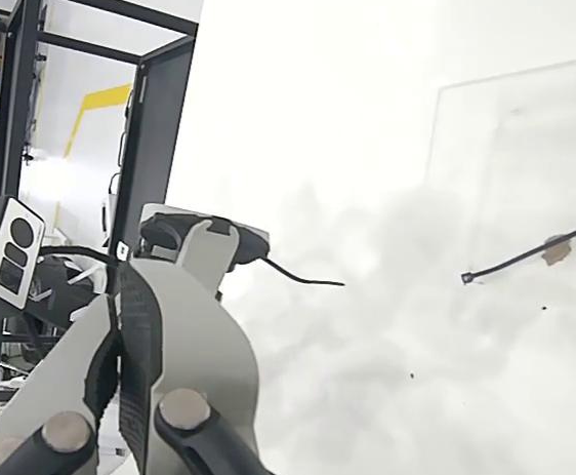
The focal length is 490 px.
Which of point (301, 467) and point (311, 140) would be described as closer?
point (301, 467)

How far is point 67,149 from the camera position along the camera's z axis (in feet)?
11.086

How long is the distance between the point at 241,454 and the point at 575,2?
0.902 feet

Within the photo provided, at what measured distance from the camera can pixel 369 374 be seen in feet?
1.085

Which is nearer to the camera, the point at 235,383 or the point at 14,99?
the point at 235,383

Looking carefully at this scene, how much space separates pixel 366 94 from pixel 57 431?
32.7cm

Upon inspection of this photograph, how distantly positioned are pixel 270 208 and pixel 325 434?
0.181m

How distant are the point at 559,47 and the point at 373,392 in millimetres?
208

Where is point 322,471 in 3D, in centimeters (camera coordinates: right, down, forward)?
(2.3, 16.1, 34.8)

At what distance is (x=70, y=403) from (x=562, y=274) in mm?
236

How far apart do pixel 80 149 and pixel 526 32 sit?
3282 millimetres

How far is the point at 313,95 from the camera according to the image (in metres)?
0.404

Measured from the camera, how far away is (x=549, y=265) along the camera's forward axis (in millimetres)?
261

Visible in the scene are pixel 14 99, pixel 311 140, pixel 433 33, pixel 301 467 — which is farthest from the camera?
pixel 14 99

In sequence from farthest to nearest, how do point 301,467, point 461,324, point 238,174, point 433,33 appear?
point 238,174 → point 301,467 → point 433,33 → point 461,324

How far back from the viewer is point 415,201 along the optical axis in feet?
1.056

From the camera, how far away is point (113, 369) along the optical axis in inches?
3.95

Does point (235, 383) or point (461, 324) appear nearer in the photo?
point (235, 383)

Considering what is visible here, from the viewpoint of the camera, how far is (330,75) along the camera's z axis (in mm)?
391

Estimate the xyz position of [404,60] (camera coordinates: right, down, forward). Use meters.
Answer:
(0.070, -0.109, 0.340)

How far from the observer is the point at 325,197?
38.2cm

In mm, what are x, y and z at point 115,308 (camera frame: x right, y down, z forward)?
(-40, 17, 111)

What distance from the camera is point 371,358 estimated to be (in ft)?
1.087
